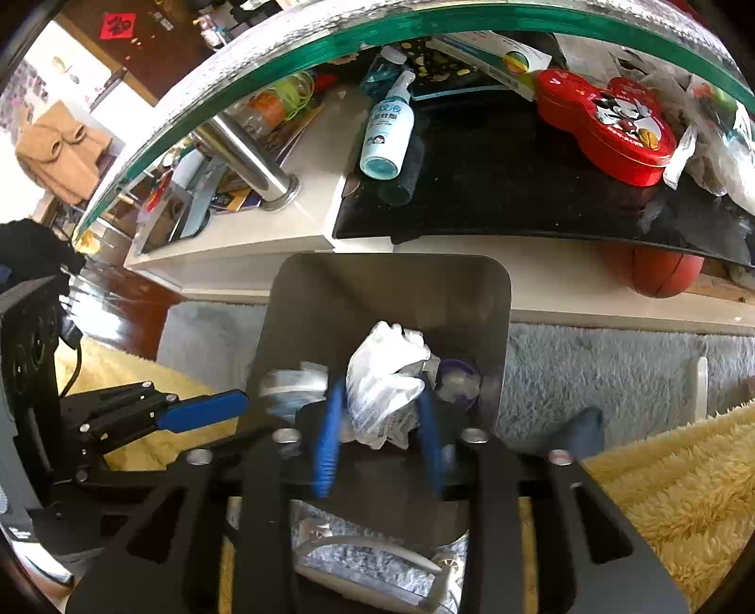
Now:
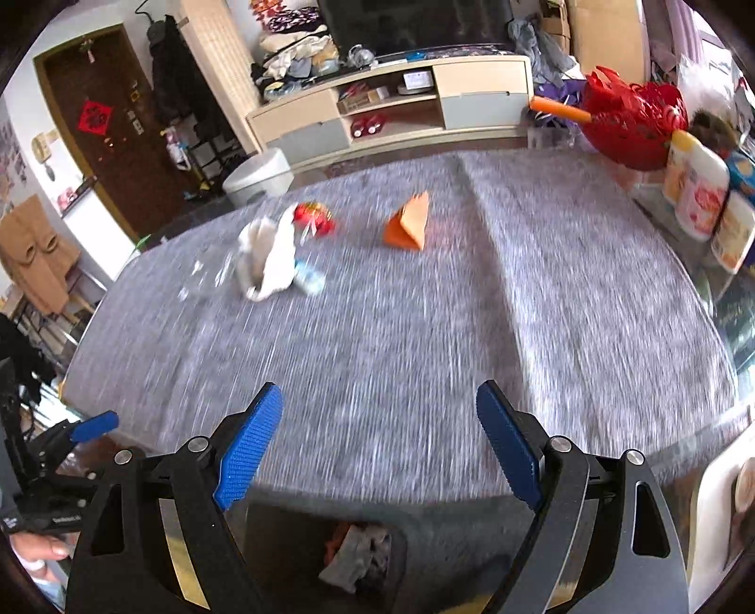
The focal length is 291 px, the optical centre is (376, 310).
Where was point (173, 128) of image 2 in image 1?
[207, 16]
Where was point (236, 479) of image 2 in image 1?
on the gripper
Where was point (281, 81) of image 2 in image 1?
out of view
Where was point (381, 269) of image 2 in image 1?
out of view
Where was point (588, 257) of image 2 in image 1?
out of view
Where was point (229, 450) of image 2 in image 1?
on the gripper
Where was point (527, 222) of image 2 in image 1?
out of view
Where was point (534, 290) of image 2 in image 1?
out of view
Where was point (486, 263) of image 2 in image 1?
out of view
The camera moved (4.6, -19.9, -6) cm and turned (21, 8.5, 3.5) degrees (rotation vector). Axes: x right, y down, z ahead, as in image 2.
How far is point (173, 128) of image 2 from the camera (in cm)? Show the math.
Match in image 1: (207, 16)
Lens distortion: too large to triangulate
Depth ≈ 145.1 cm
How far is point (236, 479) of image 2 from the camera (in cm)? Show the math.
Match in image 1: it moves with the camera, so can't triangulate
Depth ≈ 6.7 cm
